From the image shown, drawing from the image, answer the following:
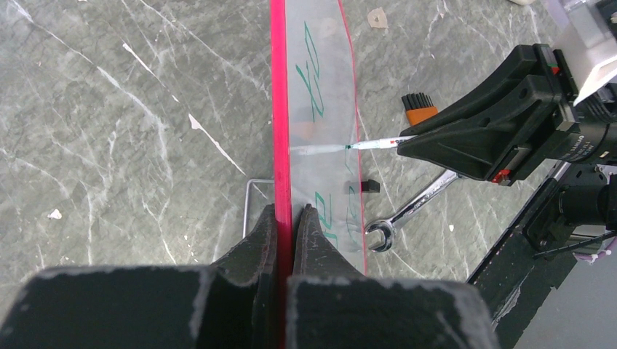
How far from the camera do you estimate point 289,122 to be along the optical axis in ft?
0.433

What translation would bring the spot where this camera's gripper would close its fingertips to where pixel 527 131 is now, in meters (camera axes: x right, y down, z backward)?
(0.166, -0.050, -0.077)

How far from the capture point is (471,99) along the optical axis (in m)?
0.261

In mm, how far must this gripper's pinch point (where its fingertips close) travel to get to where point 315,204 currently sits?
14

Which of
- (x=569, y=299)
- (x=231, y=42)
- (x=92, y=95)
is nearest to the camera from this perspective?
(x=92, y=95)

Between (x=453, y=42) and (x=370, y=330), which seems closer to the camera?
(x=370, y=330)

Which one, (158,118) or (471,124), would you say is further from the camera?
(158,118)

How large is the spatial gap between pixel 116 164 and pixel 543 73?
410 millimetres

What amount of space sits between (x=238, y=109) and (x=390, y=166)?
0.731 ft

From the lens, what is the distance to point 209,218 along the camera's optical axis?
0.376 meters

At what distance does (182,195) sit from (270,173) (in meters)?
0.108

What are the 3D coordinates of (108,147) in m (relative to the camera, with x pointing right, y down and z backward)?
(-0.227, -0.032, -0.354)

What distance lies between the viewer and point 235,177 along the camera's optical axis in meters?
0.388

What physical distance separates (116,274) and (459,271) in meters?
0.510

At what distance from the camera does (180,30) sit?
387 millimetres

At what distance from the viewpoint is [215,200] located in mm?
379

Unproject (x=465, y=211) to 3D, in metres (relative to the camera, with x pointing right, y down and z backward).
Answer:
(0.239, 0.053, -0.474)

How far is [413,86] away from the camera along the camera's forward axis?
0.470 meters

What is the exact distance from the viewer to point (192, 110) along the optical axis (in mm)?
382

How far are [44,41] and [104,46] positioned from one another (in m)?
0.059

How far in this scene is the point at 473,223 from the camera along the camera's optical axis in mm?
476

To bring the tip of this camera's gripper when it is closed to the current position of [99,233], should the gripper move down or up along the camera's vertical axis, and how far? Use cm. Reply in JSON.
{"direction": "down", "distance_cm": 4.6}

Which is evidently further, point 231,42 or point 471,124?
point 231,42

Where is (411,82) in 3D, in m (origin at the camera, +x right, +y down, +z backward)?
(0.156, -0.141, -0.470)

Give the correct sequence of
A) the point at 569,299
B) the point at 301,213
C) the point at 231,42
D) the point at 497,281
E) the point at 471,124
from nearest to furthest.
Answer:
1. the point at 301,213
2. the point at 471,124
3. the point at 231,42
4. the point at 497,281
5. the point at 569,299

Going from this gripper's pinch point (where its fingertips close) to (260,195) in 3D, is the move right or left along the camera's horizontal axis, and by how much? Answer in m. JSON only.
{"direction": "left", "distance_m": 0.053}

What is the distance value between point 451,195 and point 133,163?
433 millimetres
